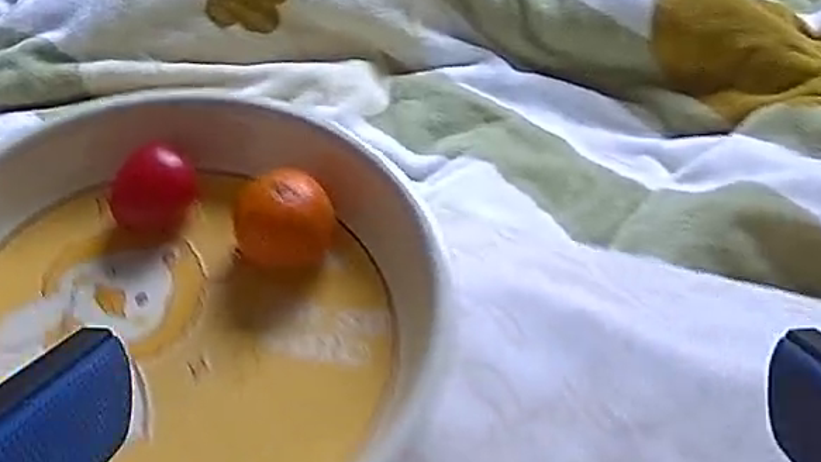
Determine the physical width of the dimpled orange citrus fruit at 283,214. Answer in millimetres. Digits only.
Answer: 35
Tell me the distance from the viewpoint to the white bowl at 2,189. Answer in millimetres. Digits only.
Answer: 361
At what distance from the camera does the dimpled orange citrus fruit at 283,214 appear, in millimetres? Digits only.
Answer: 347
